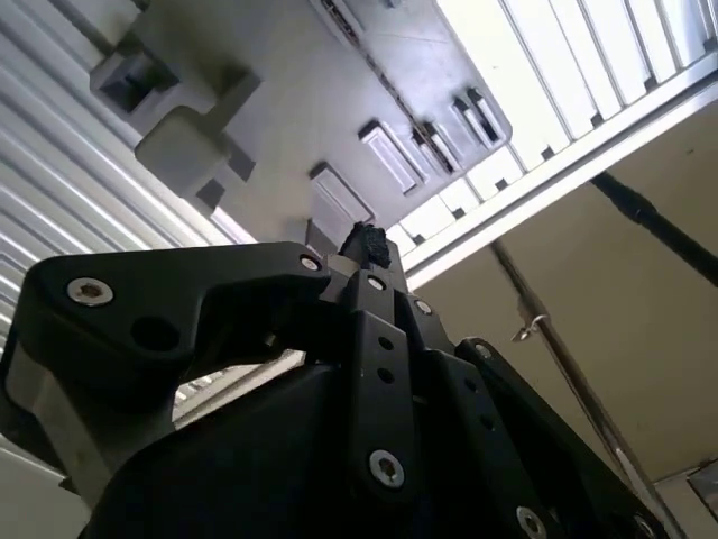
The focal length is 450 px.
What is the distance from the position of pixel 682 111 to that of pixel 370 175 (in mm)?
232

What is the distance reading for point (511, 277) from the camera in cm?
60.0

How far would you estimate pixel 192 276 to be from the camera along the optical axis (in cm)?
8.4

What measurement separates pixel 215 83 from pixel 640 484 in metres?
0.460

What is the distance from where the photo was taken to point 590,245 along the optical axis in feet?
4.214

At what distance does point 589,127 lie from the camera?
32.6 centimetres

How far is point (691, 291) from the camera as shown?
1.394 metres

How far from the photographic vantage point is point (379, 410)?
7.3 centimetres

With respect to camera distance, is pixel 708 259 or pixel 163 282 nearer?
pixel 163 282

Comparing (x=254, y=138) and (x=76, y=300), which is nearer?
(x=76, y=300)

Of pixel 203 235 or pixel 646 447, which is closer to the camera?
pixel 203 235

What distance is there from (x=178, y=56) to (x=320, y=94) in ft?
0.306

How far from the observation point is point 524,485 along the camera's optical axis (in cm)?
7.0

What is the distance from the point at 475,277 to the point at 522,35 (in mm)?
1094

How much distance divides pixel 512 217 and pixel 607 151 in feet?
0.275

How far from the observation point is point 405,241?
37.4 centimetres

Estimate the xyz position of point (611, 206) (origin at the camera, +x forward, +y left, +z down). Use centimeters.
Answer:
(121.6, -70.1, -17.3)

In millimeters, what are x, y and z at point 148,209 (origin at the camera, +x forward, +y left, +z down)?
(347, 164, -47)

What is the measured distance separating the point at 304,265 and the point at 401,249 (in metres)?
0.274

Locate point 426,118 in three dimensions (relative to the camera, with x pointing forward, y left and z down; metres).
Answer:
(0.308, -0.048, -0.104)

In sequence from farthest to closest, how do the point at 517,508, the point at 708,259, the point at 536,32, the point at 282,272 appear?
the point at 708,259
the point at 536,32
the point at 282,272
the point at 517,508

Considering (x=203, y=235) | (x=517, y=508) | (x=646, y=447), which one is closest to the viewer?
(x=517, y=508)

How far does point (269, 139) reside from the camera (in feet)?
1.028
